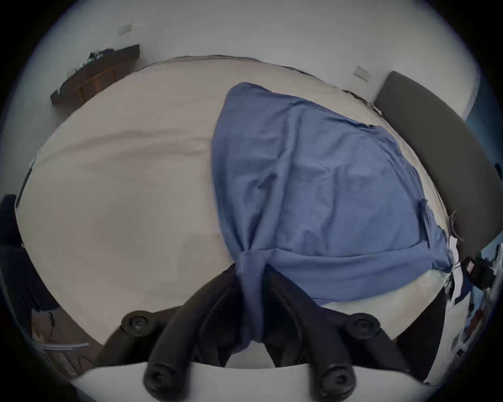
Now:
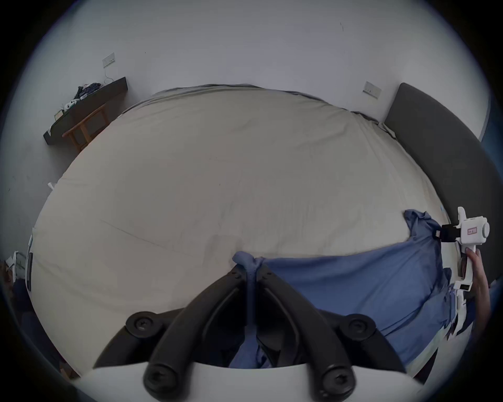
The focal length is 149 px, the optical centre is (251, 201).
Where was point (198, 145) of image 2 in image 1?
[210, 76]
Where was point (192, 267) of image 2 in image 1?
[203, 108]
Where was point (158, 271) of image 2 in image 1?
[175, 111]
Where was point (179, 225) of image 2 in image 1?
[196, 96]
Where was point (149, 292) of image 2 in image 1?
[163, 119]
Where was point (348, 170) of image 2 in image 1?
[325, 103]
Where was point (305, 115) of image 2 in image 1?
[296, 78]
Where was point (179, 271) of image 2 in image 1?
[192, 109]
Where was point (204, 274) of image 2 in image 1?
[211, 110]
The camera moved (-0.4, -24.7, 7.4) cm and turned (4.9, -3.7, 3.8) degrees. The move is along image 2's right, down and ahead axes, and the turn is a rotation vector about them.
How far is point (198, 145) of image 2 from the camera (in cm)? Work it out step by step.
Same point in image 1: (210, 76)
Lens distortion: too large to triangulate
Estimated depth ≈ 35.8 cm
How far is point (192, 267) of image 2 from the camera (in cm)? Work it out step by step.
Same point in image 1: (203, 108)
Lens distortion: too large to triangulate
Estimated depth ≈ 18.8 cm
